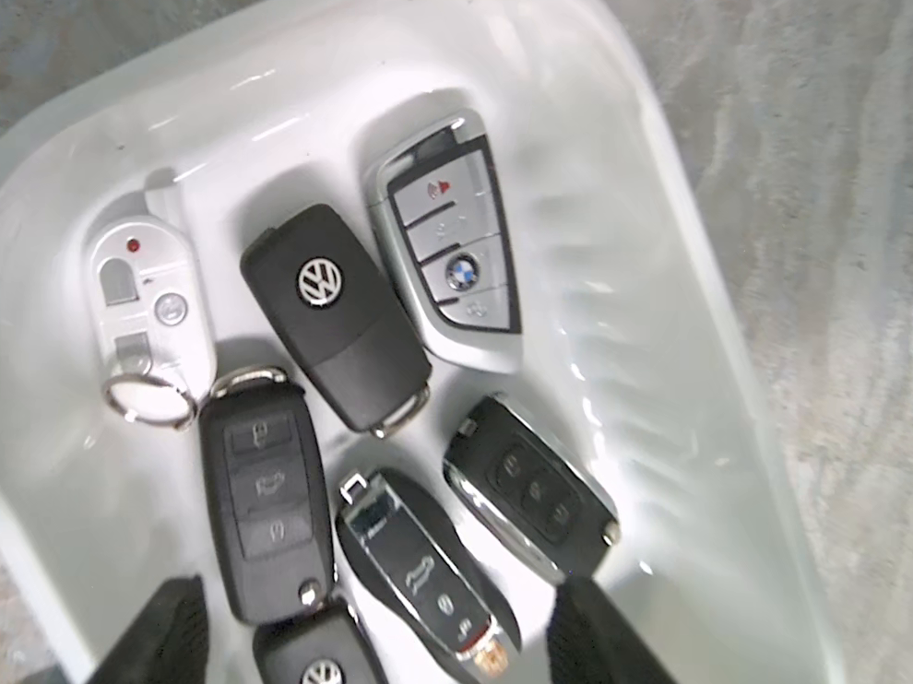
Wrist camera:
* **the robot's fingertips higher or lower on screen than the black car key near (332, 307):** lower
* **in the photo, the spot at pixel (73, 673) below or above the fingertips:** below
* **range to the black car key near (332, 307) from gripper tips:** 0.09 m
